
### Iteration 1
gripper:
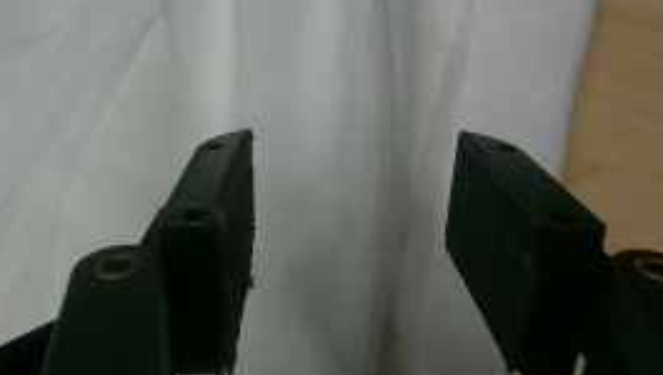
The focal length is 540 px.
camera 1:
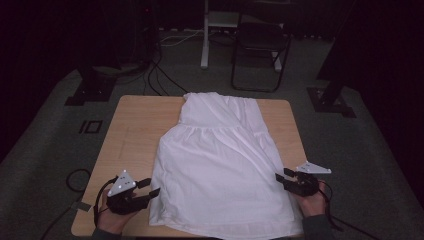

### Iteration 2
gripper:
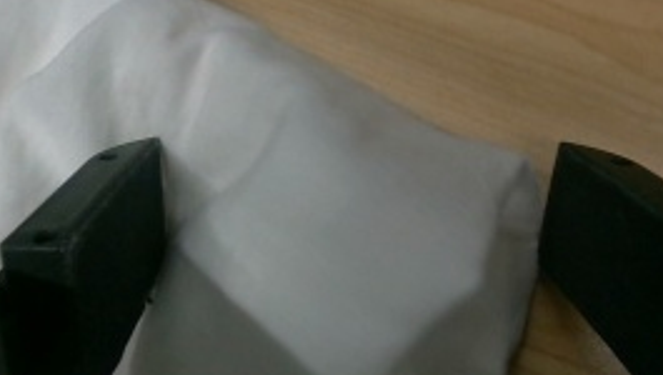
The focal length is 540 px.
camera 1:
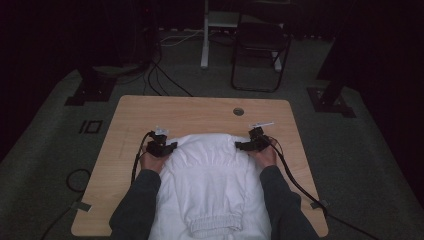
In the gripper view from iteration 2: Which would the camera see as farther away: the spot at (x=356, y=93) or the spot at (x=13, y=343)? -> The spot at (x=356, y=93)
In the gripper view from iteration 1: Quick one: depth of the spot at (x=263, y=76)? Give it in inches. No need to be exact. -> 7 inches
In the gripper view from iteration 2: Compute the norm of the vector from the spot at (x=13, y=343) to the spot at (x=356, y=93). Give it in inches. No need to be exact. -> 3 inches
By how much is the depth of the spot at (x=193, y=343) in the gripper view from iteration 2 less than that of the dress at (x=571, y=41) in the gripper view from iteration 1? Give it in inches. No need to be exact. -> 4 inches
